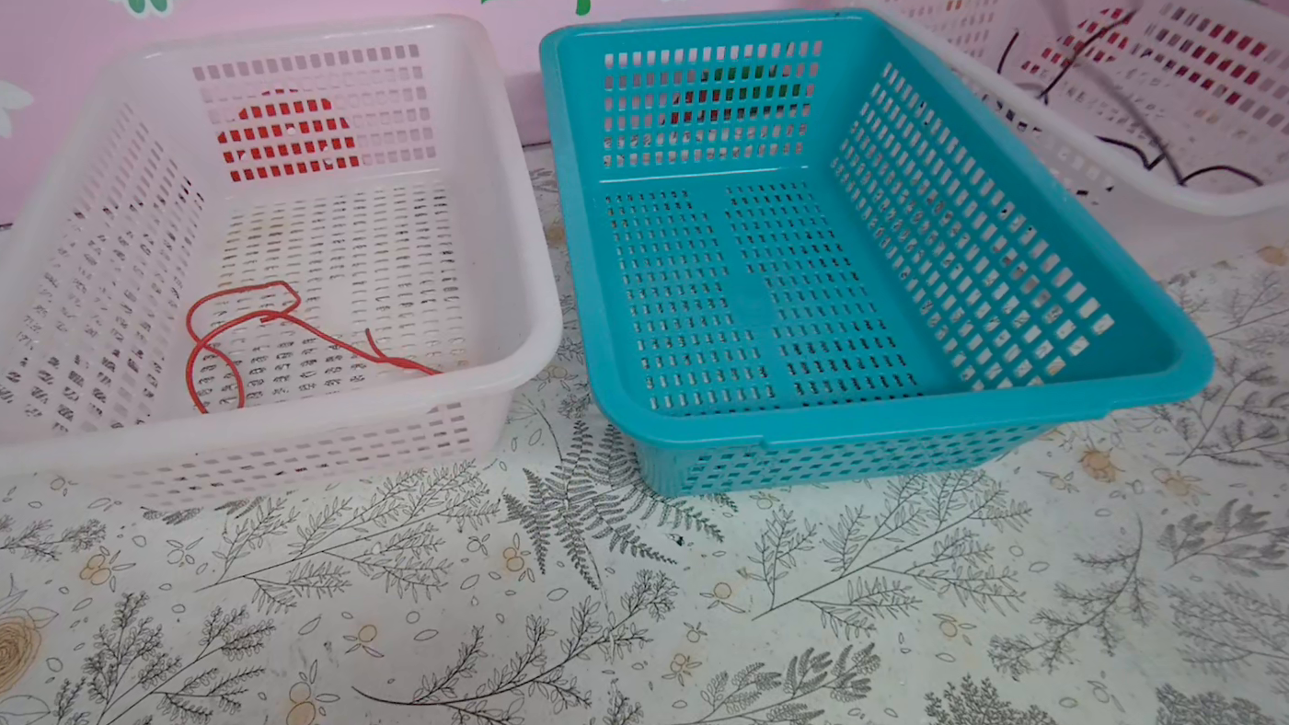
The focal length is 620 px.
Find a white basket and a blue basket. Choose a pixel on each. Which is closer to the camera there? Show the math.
White basket: pixel (311, 157), depth ≈ 49.8 cm
Blue basket: pixel (857, 303), depth ≈ 42.4 cm
Compare the depths: 42.4 < 49.8
Answer: blue basket
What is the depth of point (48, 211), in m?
0.33
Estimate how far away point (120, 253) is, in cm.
37.7
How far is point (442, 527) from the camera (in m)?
0.34
